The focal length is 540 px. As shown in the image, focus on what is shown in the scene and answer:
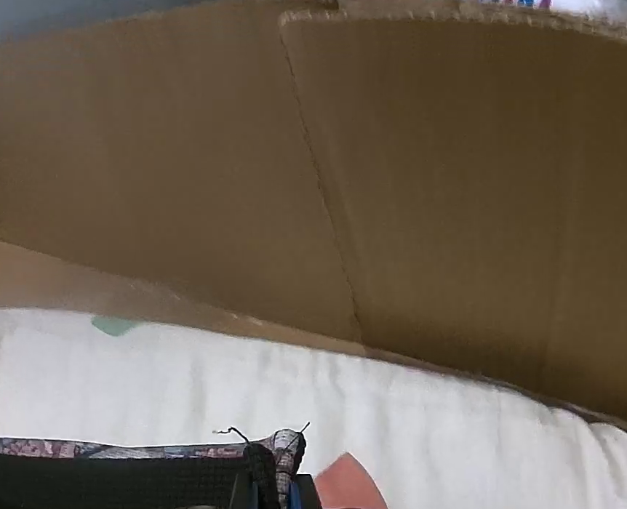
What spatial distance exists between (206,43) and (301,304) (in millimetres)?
169

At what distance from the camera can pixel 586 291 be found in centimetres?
21.9

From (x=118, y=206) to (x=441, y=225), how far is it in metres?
0.253

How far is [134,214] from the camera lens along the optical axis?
0.385 meters

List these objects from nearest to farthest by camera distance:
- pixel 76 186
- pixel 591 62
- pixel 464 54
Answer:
pixel 591 62 → pixel 464 54 → pixel 76 186

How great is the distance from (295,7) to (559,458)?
0.238 meters

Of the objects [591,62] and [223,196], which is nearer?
[591,62]

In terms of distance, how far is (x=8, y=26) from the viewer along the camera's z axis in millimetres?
393

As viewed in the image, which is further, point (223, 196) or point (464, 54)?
point (223, 196)

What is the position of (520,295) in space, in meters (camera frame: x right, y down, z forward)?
(0.099, 0.016, 0.243)

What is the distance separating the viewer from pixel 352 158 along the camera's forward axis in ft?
0.811

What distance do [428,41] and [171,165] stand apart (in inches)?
7.84

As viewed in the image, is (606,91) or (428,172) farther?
(428,172)

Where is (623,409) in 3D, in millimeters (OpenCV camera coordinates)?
(167, 74, 244)

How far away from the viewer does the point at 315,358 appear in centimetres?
30.6

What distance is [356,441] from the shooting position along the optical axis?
25.6cm

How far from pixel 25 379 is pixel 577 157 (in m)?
0.349

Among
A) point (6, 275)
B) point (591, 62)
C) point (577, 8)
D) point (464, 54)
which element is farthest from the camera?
point (6, 275)

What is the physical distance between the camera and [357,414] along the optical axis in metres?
0.269

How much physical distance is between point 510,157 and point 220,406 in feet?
0.657

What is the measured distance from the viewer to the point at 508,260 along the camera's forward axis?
234mm

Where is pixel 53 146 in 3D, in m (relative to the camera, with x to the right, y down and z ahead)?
(-0.206, -0.095, 0.396)

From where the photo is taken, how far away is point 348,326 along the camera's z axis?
0.332 metres
